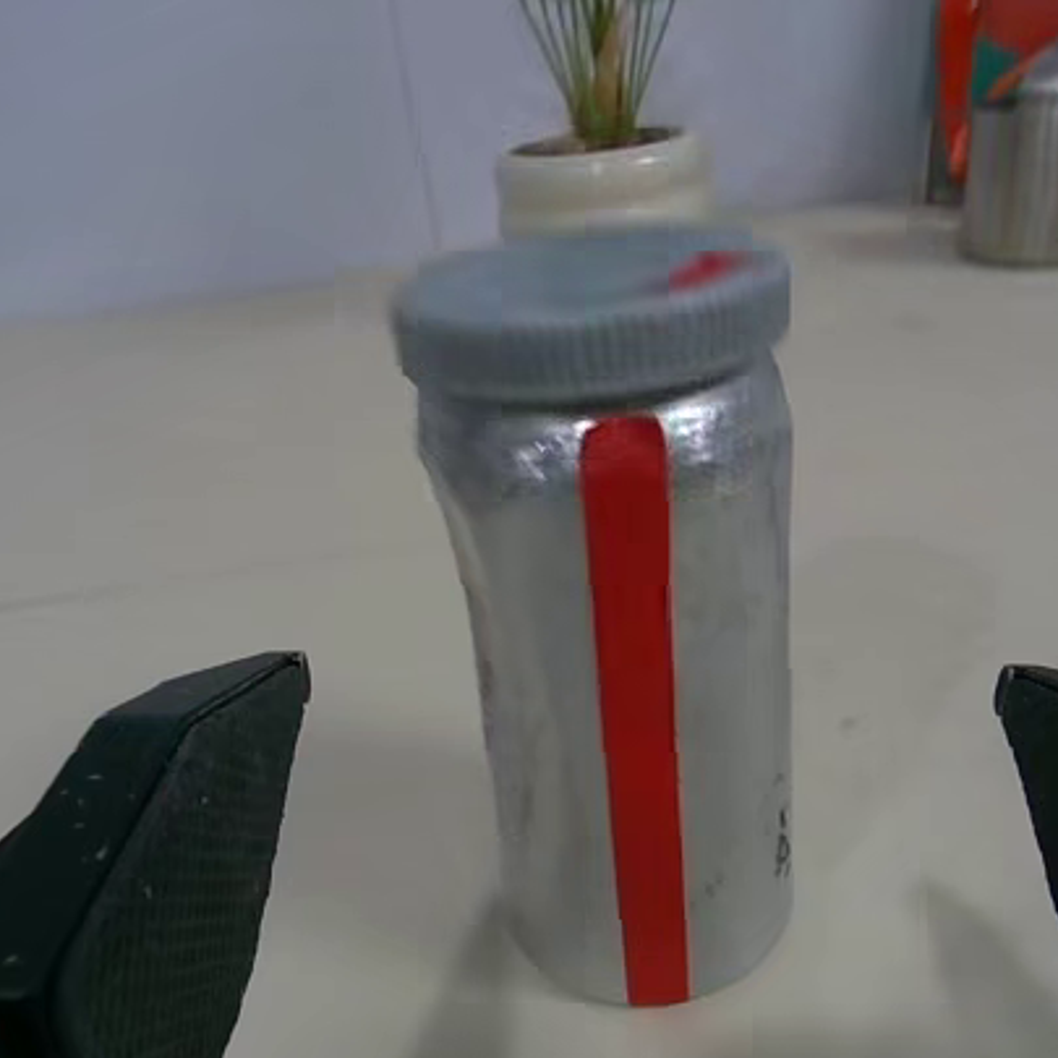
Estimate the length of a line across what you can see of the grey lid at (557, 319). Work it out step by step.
Real span ≈ 4.6 cm
Edge pixels: (394, 337), (786, 296)
Span in the image = √((786 − 394)² + (337 − 296)²) = 394 px
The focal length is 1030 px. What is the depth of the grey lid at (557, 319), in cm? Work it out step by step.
Depth = focal length × real span ÷ span in the image = 1030 × 4.6 ÷ 394 = 12.0 cm
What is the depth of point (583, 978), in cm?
16.4
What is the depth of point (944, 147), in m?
0.664
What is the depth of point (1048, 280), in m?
0.521
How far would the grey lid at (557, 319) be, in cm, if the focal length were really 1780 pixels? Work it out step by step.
Depth = focal length × real span ÷ span in the image = 1780 × 4.6 ÷ 394 = 20.8 cm
